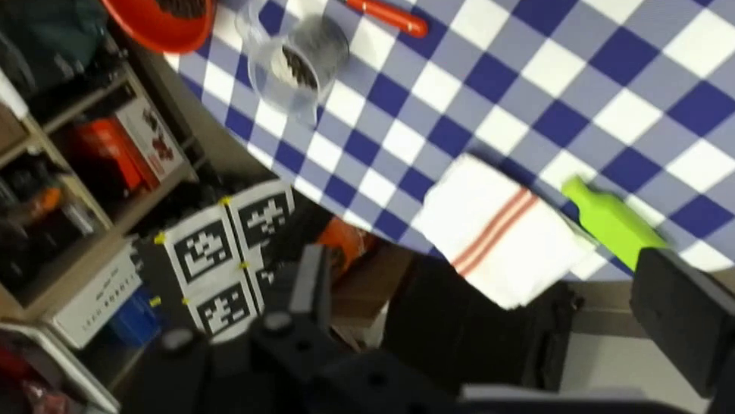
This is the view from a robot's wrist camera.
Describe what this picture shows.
A tilted view of a table with a blue and white checked cloth, holding a bowl, a clear cup, a folded towel and a bright green object, with shelves and printed markers beyond it.

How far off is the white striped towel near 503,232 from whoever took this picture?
Approx. 63.0 centimetres

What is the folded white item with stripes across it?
A cloth towel

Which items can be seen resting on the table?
Bowl, clear cup, orange-red handle, towel, green object

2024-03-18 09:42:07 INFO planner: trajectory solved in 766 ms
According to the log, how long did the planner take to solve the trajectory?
The planner took 766 ms to solve the trajectory.

